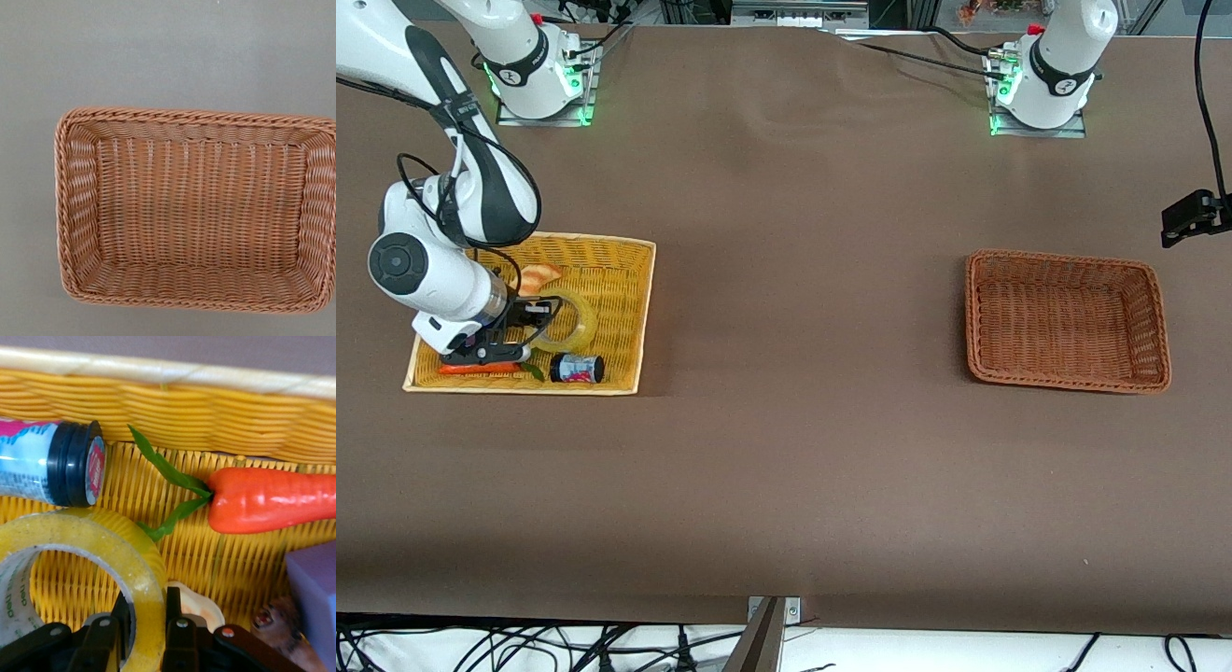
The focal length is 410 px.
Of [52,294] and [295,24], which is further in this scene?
[52,294]

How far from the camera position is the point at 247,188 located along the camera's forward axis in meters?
0.53

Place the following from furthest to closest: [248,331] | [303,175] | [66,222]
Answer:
[248,331] → [303,175] → [66,222]

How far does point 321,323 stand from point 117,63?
17.76 inches

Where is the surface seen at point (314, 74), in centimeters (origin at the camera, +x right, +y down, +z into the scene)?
(18.5, -11.7, 51.4)

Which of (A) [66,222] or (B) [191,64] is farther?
(B) [191,64]

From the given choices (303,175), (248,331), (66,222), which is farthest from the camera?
(248,331)

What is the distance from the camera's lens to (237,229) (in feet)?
1.77

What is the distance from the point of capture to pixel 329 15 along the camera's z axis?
1.654 ft

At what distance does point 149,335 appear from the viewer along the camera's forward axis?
570 mm

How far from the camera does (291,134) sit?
48.9 cm

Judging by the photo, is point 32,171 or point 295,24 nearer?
point 295,24

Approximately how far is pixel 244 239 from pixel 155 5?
319 mm

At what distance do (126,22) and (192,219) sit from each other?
10.38 inches

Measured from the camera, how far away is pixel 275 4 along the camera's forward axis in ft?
1.67

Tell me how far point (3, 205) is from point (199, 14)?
361mm

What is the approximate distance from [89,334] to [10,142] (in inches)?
11.46

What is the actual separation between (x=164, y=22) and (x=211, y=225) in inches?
10.47

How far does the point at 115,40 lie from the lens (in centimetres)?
52.7

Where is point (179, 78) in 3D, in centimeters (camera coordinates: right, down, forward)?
(1.5, -11.2, 52.7)

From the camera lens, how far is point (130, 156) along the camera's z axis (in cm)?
53.6

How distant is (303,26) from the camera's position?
1.667 ft

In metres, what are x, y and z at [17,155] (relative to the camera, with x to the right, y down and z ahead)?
(-0.200, -0.016, 0.553)
